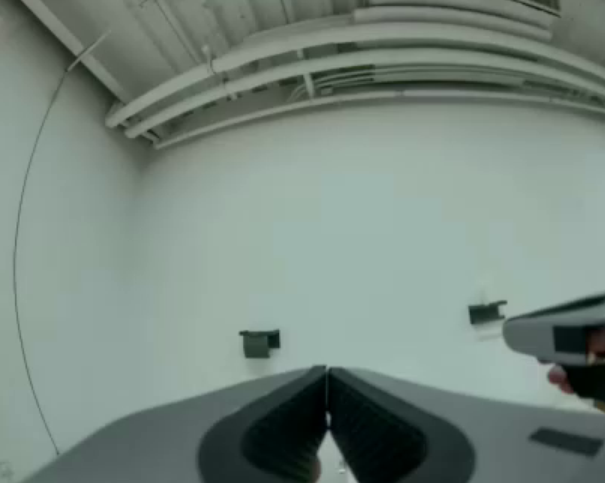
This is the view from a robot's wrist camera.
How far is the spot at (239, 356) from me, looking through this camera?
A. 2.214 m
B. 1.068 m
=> B. 1.068 m
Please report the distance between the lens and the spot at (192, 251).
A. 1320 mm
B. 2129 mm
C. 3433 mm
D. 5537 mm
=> A. 1320 mm
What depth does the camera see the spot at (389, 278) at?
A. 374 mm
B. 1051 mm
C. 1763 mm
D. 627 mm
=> B. 1051 mm
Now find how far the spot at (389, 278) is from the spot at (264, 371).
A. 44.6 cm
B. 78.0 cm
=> B. 78.0 cm
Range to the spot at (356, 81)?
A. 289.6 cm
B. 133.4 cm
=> B. 133.4 cm
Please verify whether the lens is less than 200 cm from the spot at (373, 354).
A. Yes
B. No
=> A. Yes
